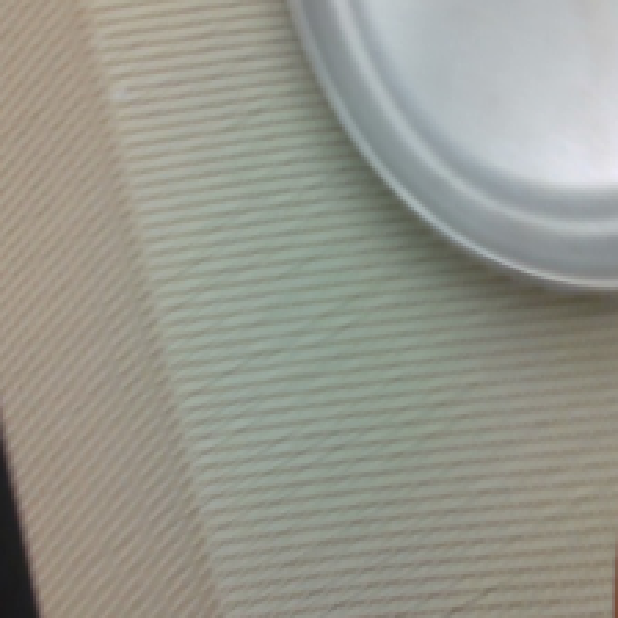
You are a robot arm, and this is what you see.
Operator: Find the distance between point (564, 525) and the camera. Use m.
Robot: Approximately 0.168 meters
Operator: Find the distance between point (150, 373) and the camera. Use m.
Robot: Approximately 0.175 meters
Operator: Find the distance between point (437, 522) and the camera. Use m.
Robot: Approximately 0.169 meters
Operator: Find the distance between point (558, 164) and the camera. Use m.
Robot: Approximately 0.175 meters
Operator: Find the distance between point (580, 489) and the camera. Use m.
Robot: Approximately 0.168 meters
Operator: Find the distance between point (340, 536) and the camera. Use m.
Robot: Approximately 0.169 meters
Operator: Compute the depth of point (216, 175) in camera coordinates. Use m.
Robot: Approximately 0.180 meters
